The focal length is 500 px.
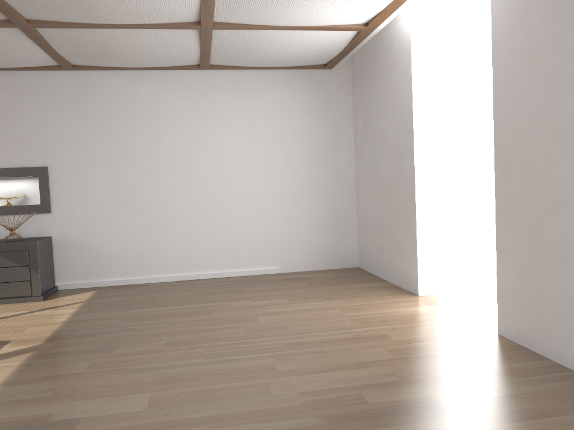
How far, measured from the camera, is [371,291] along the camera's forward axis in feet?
15.5

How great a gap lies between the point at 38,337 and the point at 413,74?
3702mm

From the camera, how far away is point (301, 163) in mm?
5939

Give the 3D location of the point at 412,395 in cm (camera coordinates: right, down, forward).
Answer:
(61, 87, 240)

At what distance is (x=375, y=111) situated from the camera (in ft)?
17.3

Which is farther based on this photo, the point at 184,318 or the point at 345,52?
the point at 345,52

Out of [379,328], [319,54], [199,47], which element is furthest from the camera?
[319,54]

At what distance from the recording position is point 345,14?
3849 mm

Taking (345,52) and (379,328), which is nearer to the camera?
(379,328)

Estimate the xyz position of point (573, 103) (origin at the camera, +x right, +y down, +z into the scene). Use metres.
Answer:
(1.45, -0.56, 2.51)

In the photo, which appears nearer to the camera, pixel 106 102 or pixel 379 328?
pixel 379 328

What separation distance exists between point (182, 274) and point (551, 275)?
4045 millimetres

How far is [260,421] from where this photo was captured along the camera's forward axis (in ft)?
7.21

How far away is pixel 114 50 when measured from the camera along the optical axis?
445cm

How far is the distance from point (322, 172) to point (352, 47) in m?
1.61

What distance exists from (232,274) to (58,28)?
3.11 meters

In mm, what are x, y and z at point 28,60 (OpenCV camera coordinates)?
(-2480, -1484, 4776)

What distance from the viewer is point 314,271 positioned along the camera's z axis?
5.98 m

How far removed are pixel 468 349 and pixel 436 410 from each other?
0.89 metres

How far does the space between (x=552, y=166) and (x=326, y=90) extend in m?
3.62

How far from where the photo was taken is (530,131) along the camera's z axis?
285 centimetres

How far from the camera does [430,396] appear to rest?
238 centimetres

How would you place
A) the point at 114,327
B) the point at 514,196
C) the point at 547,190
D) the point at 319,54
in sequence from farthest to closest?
the point at 319,54, the point at 114,327, the point at 514,196, the point at 547,190
